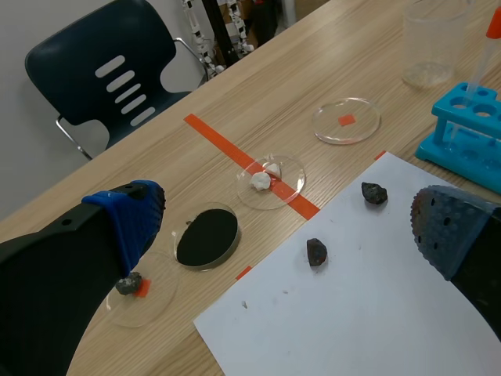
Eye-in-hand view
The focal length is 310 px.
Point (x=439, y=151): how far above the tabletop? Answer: 0.016 metres.
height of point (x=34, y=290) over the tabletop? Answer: 0.247 metres.
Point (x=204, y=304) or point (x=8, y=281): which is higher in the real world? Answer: Point (x=8, y=281).
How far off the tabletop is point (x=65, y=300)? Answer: 0.237 metres.
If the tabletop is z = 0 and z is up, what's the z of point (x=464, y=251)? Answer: 0.208 metres.
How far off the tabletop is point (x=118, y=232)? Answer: 0.230 metres.
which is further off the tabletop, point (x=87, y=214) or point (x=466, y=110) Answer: Point (x=87, y=214).
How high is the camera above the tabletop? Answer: 0.294 metres.
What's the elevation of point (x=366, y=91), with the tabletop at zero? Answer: 0.000 metres.
